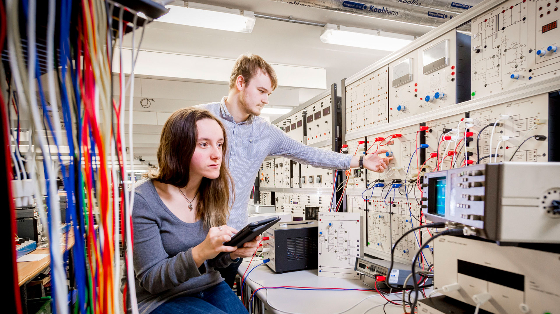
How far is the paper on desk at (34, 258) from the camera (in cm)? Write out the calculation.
Opposite edges: (17, 258), (46, 256)
True size ≈ 27.0 cm
Size in pixels = √((46 − 17)² + (258 − 256)²) = 29 px
Focal length ≈ 290 px
Depth = focal length × true size ÷ size in pixels = 290 × 27.0 ÷ 29 = 270.0 cm
